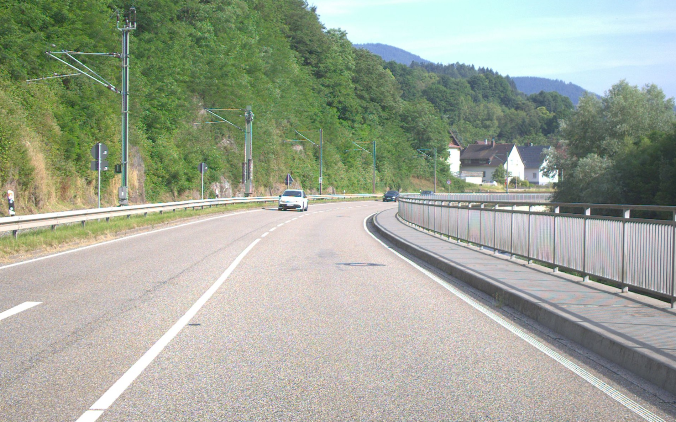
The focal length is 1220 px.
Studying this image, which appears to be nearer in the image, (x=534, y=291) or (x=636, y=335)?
(x=636, y=335)

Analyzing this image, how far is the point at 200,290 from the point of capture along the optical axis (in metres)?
18.1

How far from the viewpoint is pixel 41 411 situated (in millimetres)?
8240

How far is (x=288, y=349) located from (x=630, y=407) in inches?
154

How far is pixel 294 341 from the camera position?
1227 cm

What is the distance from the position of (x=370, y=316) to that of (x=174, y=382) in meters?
5.60

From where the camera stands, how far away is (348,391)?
930cm

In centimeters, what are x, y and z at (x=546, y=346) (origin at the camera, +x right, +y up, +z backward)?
(207, -134, -1216)

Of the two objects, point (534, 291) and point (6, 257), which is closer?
point (534, 291)

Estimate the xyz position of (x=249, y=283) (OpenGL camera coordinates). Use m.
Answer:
(-1.46, -1.18, -19.96)

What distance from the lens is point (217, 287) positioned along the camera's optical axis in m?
19.0

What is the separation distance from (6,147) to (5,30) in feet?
49.9

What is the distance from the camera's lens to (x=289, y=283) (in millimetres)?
20048

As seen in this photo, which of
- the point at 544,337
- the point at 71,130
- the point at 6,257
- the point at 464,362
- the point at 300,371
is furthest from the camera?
the point at 71,130

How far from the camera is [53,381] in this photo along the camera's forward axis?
31.1ft

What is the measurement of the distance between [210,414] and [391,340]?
467 cm

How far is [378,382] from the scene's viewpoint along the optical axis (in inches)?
382

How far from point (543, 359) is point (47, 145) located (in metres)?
57.0

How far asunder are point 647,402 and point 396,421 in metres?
2.04

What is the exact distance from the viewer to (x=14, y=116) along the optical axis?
6098 cm

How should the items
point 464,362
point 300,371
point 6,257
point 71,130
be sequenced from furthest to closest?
point 71,130, point 6,257, point 464,362, point 300,371

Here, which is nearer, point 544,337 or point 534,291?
point 544,337

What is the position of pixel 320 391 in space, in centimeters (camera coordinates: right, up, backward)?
(-13, -134, -912)
